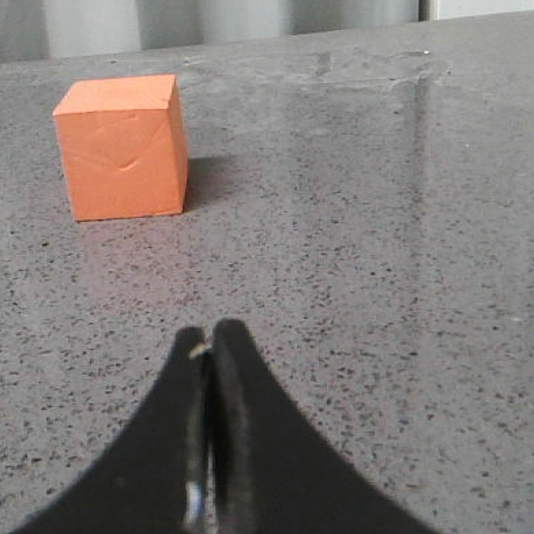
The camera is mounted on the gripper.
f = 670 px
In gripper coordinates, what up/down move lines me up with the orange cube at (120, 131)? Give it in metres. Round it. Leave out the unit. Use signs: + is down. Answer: 0.02
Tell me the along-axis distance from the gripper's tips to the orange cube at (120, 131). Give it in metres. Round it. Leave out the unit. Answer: 0.23
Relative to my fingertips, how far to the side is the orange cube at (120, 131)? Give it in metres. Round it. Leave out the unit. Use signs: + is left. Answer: 0.05
